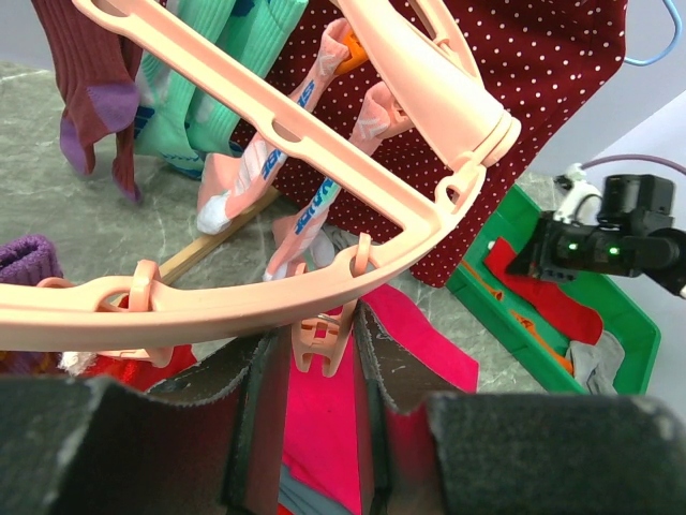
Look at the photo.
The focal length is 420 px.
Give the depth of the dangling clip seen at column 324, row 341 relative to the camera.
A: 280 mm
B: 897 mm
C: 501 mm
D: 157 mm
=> D: 157 mm
